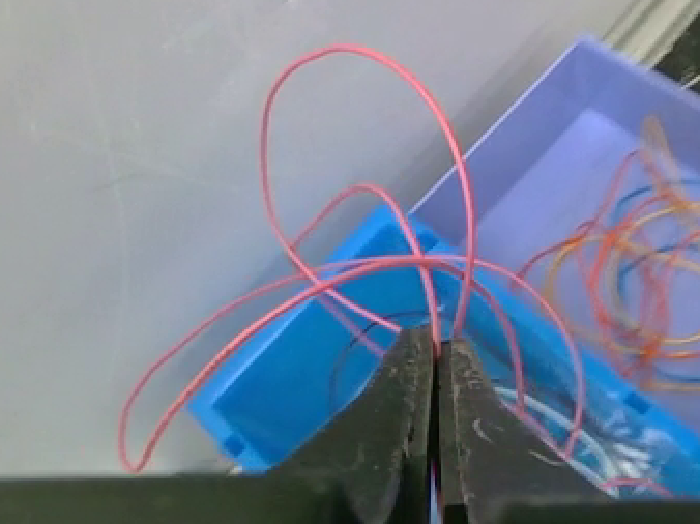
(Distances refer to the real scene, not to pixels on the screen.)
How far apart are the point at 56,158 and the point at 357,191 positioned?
0.198m

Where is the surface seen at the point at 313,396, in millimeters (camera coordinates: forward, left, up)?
(480, 20, -79)

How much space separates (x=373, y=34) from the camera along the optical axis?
43.3cm

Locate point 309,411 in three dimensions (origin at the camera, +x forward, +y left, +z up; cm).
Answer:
(48.5, 2.3, -8.8)

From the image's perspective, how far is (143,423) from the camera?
0.483 metres

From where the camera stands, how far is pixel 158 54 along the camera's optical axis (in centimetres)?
35.1

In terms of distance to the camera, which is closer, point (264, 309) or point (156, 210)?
point (156, 210)

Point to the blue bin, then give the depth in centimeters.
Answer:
(274, 371), 43.8 centimeters

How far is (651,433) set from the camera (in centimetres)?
34.9

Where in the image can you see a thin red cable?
(344, 48)

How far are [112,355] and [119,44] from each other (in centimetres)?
17.0

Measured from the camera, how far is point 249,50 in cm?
38.3

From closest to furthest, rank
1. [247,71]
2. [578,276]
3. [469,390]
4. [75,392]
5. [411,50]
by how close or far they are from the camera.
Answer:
[469,390] → [247,71] → [75,392] → [411,50] → [578,276]

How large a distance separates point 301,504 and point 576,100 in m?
0.533

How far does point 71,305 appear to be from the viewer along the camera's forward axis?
1.298 ft

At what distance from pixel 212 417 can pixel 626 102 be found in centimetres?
31.4

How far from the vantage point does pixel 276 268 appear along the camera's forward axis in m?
0.486

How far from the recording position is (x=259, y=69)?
0.393m

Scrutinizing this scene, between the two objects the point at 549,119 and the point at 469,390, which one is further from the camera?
the point at 549,119
